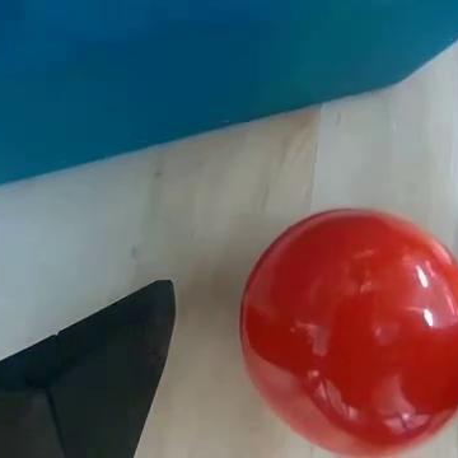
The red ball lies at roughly 0.079m from the camera.
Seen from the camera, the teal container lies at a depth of 0.065m.
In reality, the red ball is 0.051m wide.
